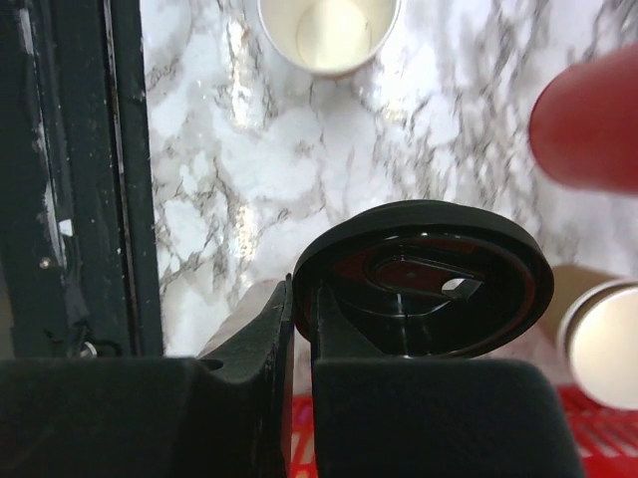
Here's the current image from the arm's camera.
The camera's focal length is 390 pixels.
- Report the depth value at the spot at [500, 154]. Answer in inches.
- Roughly 13.2 in.
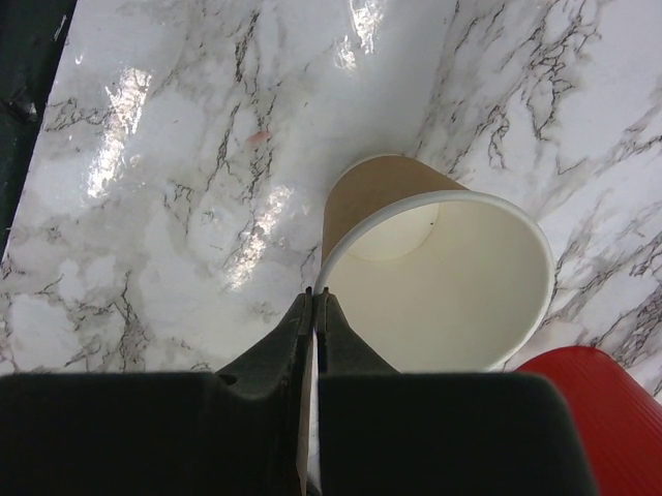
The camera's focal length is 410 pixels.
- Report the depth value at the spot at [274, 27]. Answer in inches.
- Roughly 7.2 in.
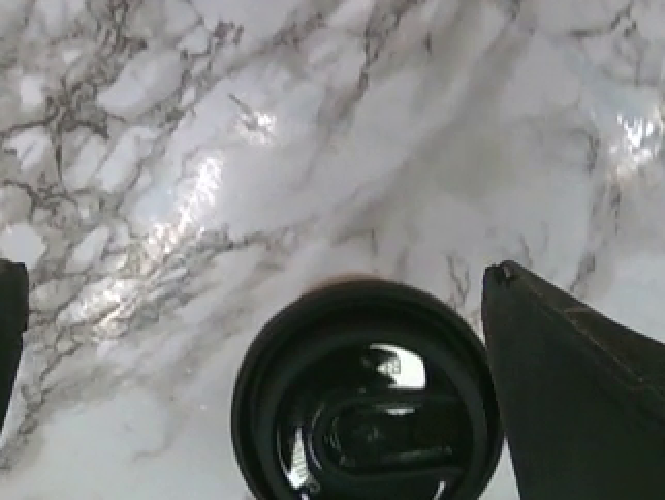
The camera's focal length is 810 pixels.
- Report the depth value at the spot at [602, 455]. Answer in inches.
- Roughly 3.9 in.
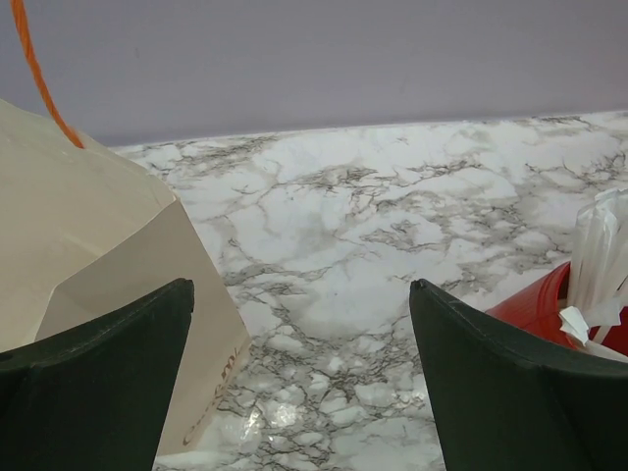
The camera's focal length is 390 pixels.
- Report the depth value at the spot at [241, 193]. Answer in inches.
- Roughly 18.7 in.
